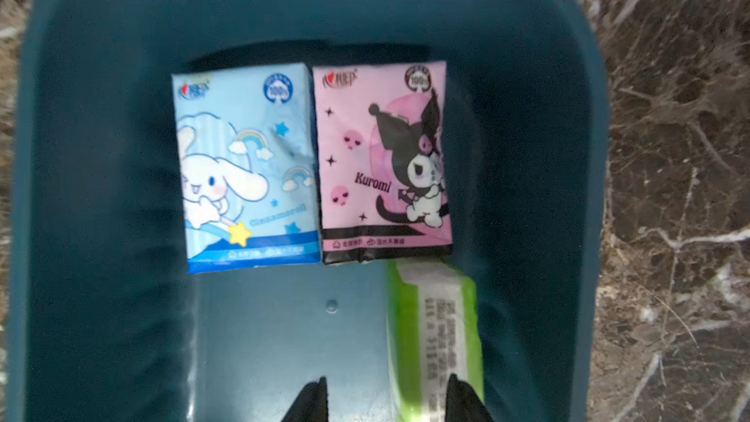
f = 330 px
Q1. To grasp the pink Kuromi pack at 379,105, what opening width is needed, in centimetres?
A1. 4.8 centimetres or so.

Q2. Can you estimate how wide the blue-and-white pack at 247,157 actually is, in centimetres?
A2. I'd estimate 5.1 centimetres.

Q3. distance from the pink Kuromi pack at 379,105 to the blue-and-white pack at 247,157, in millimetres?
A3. ~54 millimetres

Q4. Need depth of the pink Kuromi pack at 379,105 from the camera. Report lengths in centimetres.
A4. The depth is 12.4 centimetres.

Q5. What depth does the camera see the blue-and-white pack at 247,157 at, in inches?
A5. Around 4.9 inches.

